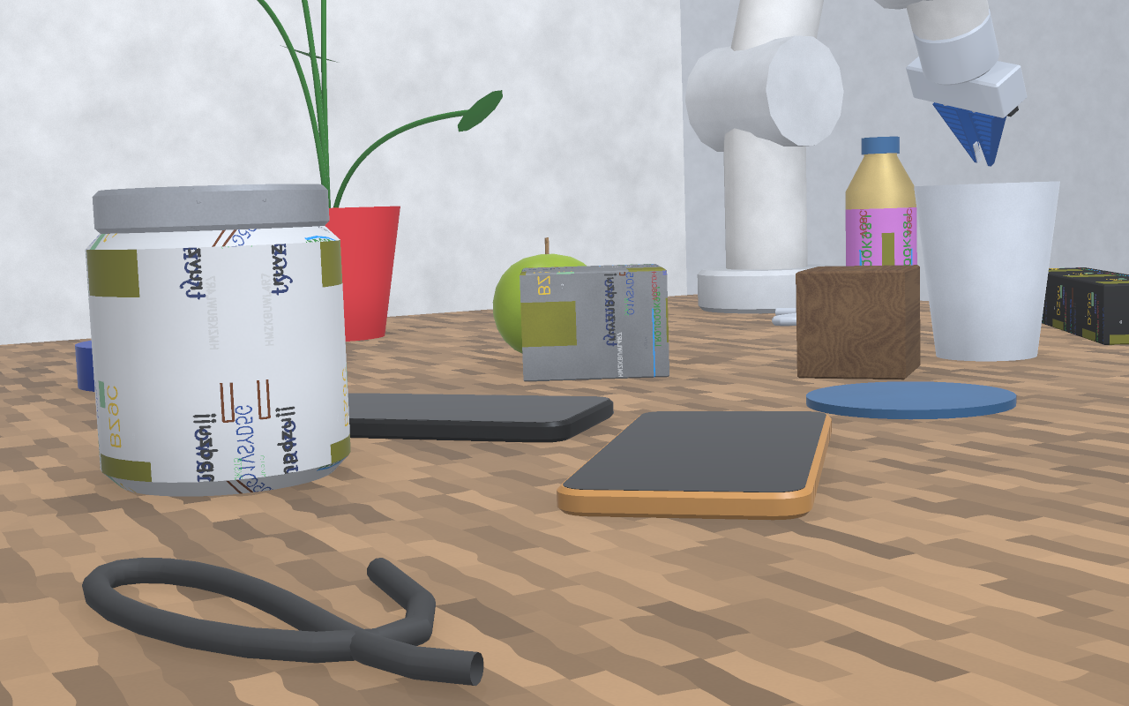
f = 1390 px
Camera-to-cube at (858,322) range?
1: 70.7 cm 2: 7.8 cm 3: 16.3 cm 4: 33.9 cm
1
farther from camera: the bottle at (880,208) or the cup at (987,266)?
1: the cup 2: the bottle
2
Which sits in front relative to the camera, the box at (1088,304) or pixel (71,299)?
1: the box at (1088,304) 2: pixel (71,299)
1
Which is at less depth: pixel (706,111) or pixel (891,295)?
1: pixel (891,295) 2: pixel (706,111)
1
